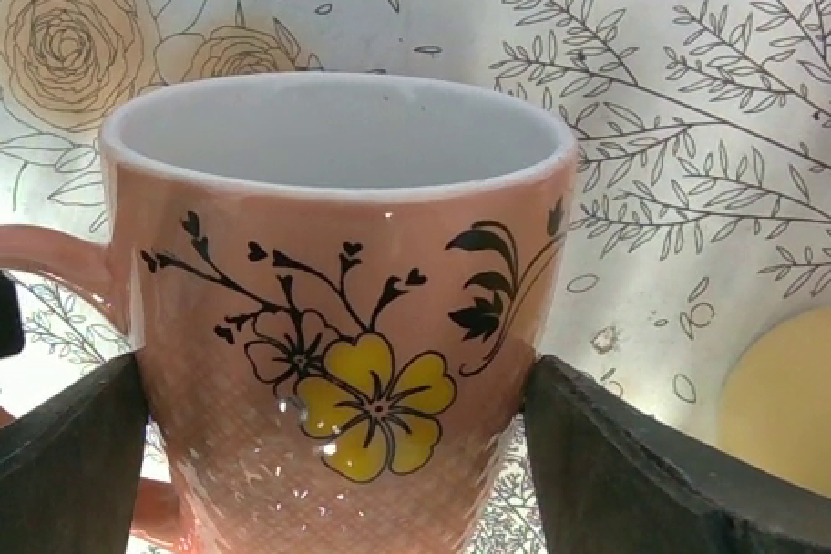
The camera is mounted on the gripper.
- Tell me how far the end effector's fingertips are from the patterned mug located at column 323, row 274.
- approximately 4.7 centimeters
